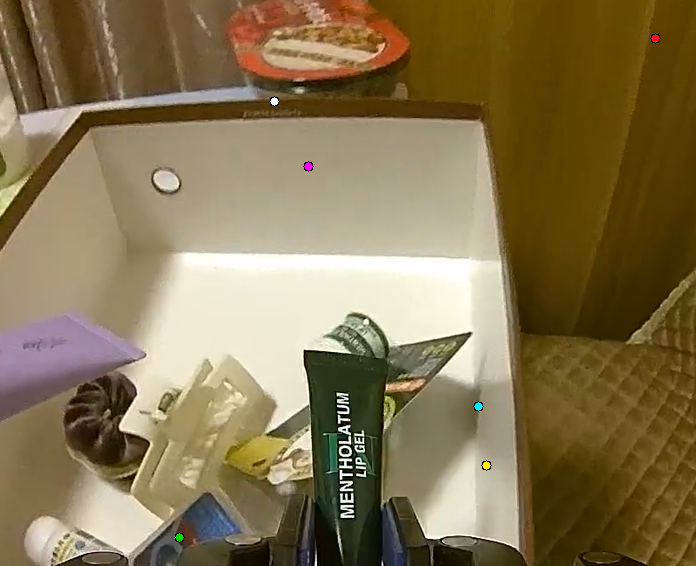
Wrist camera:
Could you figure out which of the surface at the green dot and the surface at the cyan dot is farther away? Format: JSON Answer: {"answer": "surface at the cyan dot"}
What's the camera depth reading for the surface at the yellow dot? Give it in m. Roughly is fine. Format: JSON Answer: {"answer_m": 0.26}
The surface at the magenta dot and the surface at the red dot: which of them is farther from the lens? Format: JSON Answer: {"answer": "surface at the red dot"}
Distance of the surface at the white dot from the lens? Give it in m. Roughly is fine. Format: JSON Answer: {"answer_m": 0.37}
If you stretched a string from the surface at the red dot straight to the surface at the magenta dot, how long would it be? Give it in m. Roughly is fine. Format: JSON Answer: {"answer_m": 0.47}
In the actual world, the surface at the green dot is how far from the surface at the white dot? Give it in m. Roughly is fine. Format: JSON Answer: {"answer_m": 0.24}
